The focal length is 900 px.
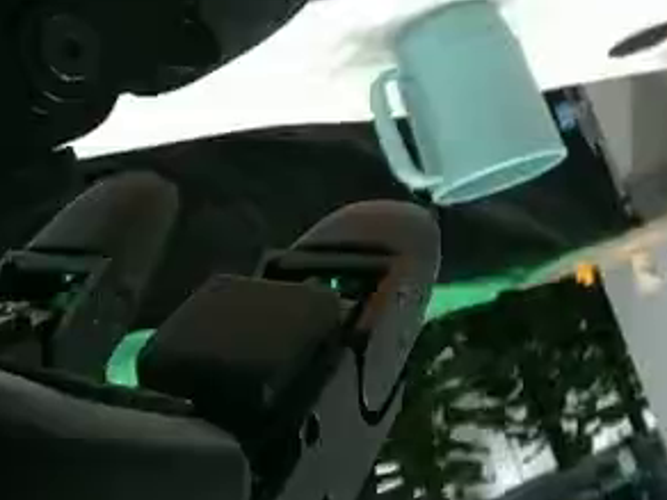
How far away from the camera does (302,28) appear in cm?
44.8

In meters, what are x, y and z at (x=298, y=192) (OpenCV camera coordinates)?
(-0.038, -0.060, 0.934)

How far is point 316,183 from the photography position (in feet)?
3.109

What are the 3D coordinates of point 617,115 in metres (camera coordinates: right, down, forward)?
(0.691, -0.331, 2.234)

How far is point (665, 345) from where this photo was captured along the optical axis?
2.506 metres

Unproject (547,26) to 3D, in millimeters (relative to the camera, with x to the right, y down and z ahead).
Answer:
(135, -143, 577)

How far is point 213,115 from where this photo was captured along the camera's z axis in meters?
0.533

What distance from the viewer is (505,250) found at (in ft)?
3.528

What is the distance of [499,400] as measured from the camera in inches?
165.61

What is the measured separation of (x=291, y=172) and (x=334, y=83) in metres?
0.385

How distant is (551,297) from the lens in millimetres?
4160

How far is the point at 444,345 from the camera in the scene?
418.8cm

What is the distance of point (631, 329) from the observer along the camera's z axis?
258.7 centimetres

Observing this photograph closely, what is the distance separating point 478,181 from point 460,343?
3740mm

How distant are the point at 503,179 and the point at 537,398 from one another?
3844 millimetres
